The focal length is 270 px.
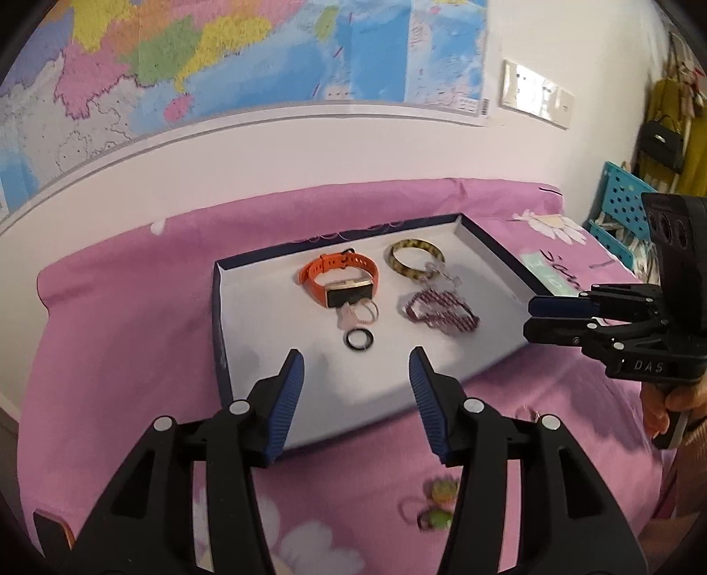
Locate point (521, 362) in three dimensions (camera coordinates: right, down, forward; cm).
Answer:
(14.8, 6.8, 20.3)

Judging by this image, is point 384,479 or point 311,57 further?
point 311,57

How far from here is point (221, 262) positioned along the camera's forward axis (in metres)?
0.241

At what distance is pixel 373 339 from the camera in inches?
8.47

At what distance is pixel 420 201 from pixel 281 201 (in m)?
0.197

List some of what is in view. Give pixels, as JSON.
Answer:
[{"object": "tortoiseshell bangle", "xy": [416, 258]}, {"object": "pink floral bedspread", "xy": [111, 332]}, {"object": "purple beaded bracelet", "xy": [442, 313]}, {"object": "map", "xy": [221, 58]}, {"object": "blue pegboard crate", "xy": [623, 208]}, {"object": "black ring", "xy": [359, 339]}]

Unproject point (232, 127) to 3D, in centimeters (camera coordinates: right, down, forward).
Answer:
(-14.0, -18.1, 24.8)

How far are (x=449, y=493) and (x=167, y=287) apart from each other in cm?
32.6

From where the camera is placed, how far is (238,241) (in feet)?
1.030

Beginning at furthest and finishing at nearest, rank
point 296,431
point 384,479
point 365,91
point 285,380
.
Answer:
point 365,91 → point 296,431 → point 384,479 → point 285,380

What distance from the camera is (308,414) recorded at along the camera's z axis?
0.556 feet

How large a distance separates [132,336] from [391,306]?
26.2 cm

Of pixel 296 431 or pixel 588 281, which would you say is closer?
pixel 296 431

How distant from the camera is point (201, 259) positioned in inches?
11.65

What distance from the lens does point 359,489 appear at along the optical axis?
0.438ft

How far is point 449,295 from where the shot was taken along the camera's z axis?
0.236m

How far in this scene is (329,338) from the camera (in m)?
0.217

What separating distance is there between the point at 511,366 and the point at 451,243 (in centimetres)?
17.6
